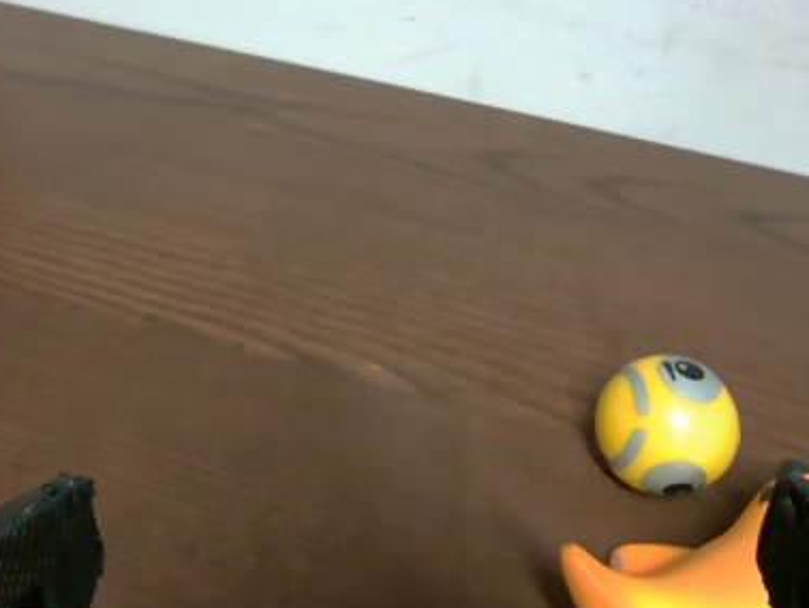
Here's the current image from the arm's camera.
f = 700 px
Q1. how far r the fingers from the yellow ball
A1. 8.0 inches

Q2. Determine how far the end effector tips are from the orange-yellow toy near 679,600.
A2. 5.8 inches

